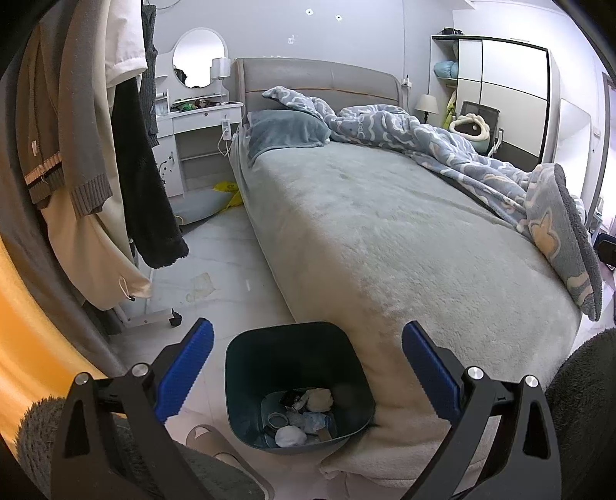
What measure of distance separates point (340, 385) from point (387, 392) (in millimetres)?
204

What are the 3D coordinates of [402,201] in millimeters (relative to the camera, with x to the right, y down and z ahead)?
(223, -122, 502)

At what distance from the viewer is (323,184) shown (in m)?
0.587

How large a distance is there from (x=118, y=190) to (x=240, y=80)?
1.491m

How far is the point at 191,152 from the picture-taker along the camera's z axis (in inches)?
61.42

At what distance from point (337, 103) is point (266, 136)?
101.7 cm

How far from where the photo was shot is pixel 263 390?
1.700ft

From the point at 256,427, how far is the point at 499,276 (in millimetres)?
593

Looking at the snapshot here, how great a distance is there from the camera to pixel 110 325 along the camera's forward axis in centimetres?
56.9

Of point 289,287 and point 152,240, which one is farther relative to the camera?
point 289,287

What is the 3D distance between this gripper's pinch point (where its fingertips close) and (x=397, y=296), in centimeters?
19.5

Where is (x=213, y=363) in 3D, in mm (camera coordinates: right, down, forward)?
(-278, 327, 618)

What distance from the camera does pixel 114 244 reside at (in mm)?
385

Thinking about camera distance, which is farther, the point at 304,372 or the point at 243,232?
the point at 243,232

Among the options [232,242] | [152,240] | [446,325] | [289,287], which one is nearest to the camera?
[446,325]

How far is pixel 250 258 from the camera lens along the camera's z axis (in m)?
1.039

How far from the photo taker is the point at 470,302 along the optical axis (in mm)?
244

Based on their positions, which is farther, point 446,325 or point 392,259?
point 392,259

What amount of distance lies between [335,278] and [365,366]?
0.501 feet

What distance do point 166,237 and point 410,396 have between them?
591 mm

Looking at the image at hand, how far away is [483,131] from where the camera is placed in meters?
1.403

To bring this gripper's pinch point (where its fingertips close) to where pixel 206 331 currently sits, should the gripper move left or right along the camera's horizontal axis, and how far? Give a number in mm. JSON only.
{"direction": "left", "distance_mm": 47}

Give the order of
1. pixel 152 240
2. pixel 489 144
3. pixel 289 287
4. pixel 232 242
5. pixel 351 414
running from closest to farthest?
pixel 351 414, pixel 152 240, pixel 289 287, pixel 232 242, pixel 489 144

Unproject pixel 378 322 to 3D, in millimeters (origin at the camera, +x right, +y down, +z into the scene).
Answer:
(95, 88, 289)

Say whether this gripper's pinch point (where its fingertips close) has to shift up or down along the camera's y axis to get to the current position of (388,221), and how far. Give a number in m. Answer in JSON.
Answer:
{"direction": "up", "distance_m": 0.097}

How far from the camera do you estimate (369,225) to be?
41.3 cm

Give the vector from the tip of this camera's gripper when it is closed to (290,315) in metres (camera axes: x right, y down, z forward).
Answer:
(-0.050, 0.171, 0.649)
